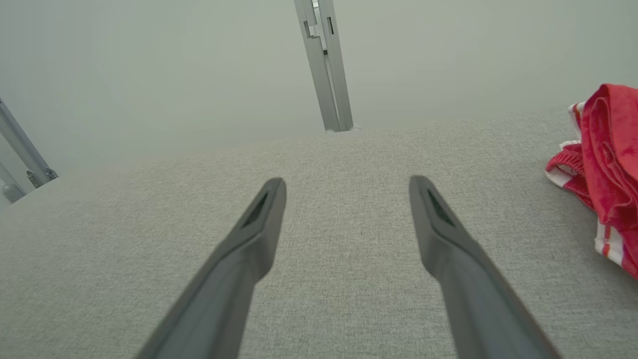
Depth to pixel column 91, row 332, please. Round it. Roughly 25 cm from the viewpoint.
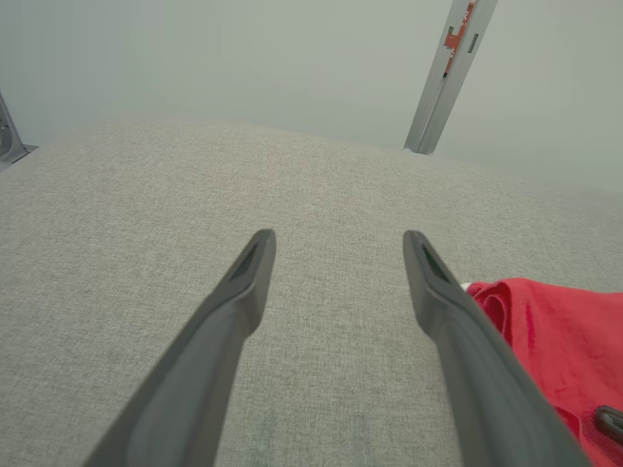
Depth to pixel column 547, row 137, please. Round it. Roughly 68 cm from the viewpoint.
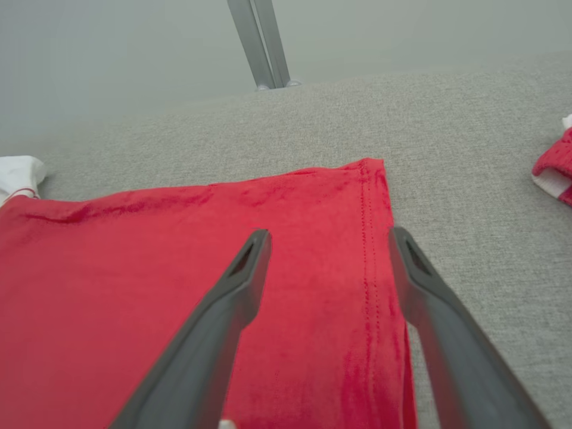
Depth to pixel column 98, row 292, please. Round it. Roughly 19 cm from the viewpoint.
